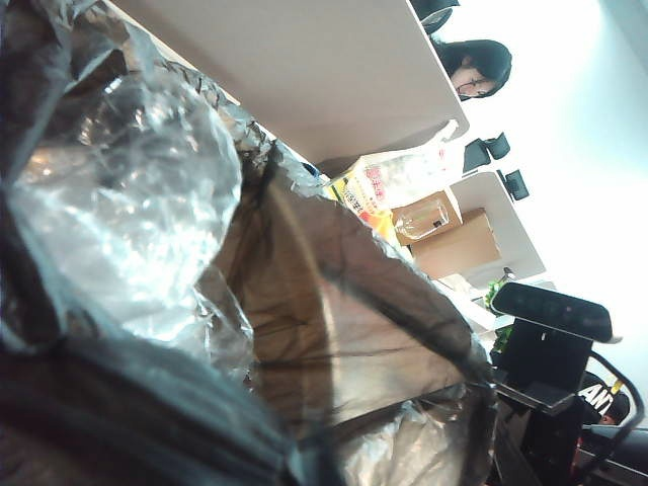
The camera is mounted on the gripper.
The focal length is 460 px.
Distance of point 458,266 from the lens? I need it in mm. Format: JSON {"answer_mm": 1440}
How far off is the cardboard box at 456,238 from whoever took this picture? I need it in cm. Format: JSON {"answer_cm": 134.6}
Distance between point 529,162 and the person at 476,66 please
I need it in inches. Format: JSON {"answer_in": 134.5}
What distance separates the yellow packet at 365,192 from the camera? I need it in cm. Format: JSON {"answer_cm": 92.0}
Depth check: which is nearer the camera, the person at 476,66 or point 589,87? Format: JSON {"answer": "person at 476,66"}
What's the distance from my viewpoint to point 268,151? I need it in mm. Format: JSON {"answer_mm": 287}
